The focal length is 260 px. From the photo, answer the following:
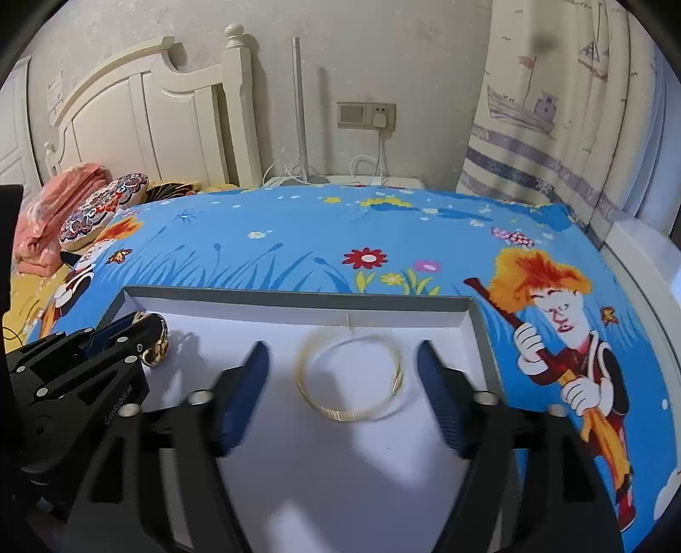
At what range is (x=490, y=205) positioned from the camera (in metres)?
0.335

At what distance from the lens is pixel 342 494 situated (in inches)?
4.03

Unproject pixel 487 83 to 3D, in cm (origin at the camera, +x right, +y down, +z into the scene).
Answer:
(31.8, -43.3, 38.7)

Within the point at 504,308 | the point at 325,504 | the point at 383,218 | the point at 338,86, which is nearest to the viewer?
the point at 325,504

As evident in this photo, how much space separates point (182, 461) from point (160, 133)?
1064mm

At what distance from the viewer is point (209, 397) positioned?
0.071m

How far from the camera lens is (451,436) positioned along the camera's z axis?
69mm

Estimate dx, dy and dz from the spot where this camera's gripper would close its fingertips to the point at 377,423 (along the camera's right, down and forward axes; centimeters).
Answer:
(1.9, 4.4, 0.2)

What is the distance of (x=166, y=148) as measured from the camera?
71.9 centimetres

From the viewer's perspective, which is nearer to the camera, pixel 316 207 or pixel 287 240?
pixel 287 240

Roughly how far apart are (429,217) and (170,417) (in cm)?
31.3

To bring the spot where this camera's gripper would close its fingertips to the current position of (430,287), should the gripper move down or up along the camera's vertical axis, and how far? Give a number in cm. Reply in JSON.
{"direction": "up", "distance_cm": 3.1}

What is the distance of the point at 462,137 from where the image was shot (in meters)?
0.668

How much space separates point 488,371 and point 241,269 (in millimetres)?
222

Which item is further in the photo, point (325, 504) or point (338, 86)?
point (338, 86)

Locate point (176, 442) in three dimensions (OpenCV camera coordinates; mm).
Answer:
(-45, 44, 50)

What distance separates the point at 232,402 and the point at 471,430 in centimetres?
7.4

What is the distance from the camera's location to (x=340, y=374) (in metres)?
0.154

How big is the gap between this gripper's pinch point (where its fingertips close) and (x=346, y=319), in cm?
4.6

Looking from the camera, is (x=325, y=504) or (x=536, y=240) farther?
(x=536, y=240)

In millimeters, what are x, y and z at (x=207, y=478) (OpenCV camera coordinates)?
(-31, 46, 42)

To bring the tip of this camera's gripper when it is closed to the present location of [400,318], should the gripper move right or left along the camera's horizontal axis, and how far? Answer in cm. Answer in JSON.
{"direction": "right", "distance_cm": 3.8}

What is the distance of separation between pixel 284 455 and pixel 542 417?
125mm

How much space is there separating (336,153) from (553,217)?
0.648m

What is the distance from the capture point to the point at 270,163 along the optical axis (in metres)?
0.798

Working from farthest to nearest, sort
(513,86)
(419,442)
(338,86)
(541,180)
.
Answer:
(338,86)
(541,180)
(513,86)
(419,442)

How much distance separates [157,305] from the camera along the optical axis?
0.606ft
